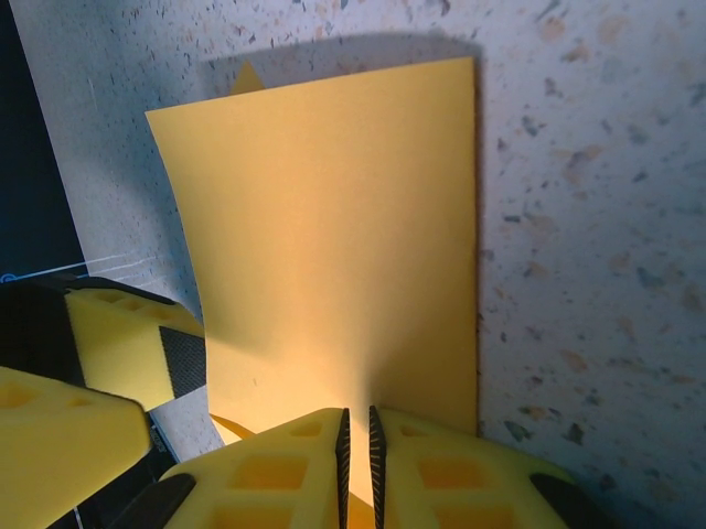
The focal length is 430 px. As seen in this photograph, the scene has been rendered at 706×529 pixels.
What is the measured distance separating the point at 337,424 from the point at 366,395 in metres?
0.015

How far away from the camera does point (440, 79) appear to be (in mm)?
61

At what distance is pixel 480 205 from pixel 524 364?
0.025 meters

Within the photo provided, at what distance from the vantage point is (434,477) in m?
0.069

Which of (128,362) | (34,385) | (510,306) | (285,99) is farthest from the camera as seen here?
(128,362)

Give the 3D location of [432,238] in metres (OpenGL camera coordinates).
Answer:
(0.012, 0.005, -0.069)

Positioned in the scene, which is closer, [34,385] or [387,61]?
[387,61]

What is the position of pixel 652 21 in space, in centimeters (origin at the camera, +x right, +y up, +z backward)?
(2.9, 2.4, -4.2)

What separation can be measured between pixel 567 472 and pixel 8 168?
682 mm

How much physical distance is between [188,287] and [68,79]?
21.9 cm

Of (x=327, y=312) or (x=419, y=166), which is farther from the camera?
(x=327, y=312)

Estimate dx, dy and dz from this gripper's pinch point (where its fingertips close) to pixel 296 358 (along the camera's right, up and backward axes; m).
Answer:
(-0.016, 0.012, -0.016)

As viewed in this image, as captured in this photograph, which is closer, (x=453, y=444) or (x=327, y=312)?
(x=453, y=444)

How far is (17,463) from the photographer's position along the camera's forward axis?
0.093m

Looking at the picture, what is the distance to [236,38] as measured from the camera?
0.105 metres

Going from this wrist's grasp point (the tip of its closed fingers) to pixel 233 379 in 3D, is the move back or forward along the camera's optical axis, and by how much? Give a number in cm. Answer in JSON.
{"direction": "forward", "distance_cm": 4.9}

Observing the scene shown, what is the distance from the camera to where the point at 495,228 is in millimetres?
62

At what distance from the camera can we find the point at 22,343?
16.2cm

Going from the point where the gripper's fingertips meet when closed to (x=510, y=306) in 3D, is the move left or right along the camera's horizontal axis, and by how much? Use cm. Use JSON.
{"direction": "right", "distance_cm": 2.2}

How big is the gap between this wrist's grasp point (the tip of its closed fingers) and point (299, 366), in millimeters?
25

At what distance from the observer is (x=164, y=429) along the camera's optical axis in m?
0.397

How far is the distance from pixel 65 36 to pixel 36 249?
408mm

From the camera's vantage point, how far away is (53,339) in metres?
0.162

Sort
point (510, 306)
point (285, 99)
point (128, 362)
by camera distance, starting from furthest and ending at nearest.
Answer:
point (128, 362)
point (285, 99)
point (510, 306)

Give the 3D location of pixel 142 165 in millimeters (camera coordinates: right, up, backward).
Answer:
(-102, 50, -207)

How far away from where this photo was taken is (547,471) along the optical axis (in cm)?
6.3

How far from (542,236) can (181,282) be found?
0.607 feet
